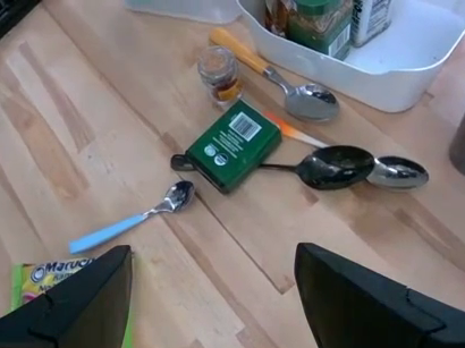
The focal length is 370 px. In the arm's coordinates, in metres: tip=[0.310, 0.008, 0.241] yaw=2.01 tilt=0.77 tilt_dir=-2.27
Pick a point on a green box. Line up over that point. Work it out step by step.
Green box: at (239, 141)
Where the gripper would land: (304, 305)
Offset right in the image: about -0.044 m
Offset up in the image: about 0.154 m
Image right, in the arm's axes = (cos(yaw), sin(yaw)) = (cos(2.01), sin(2.01)) = (-0.425, 0.905)
Image up, in the arm's axes = (-sin(yaw), cos(yaw)) = (-0.905, -0.425)
Move = offset right * image right + offset up * image up = -0.044 * (-0.425, 0.905) + 0.154 * (-0.905, -0.425) = (-0.121, -0.105) m
Target = tip + move = (0.310, 0.008) + (-0.121, -0.105) = (0.189, -0.097) m
Distance to move = sqrt((-0.121)^2 + (-0.105)^2) = 0.160 m
Lined up already (within 0.02 m)? 0.160 >= 0.02, so no
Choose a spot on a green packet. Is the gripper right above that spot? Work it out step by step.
Green packet: at (35, 277)
Where the gripper would land: (304, 305)
Offset right in the image: about -0.265 m
Offset up in the image: about 0.029 m
Image right, in the arm's axes = (cos(yaw), sin(yaw)) = (cos(2.01), sin(2.01)) = (-0.425, 0.905)
Image up, in the arm's axes = (-sin(yaw), cos(yaw)) = (-0.905, -0.425)
Move = offset right * image right + offset up * image up = -0.265 * (-0.425, 0.905) + 0.029 * (-0.905, -0.425) = (0.086, -0.252) m
Target = tip + move = (0.310, 0.008) + (0.086, -0.252) = (0.396, -0.244) m
Distance to move = sqrt(0.086^2 + (-0.252)^2) = 0.266 m
Lined up (within 0.02 m)? 0.266 >= 0.02, so no
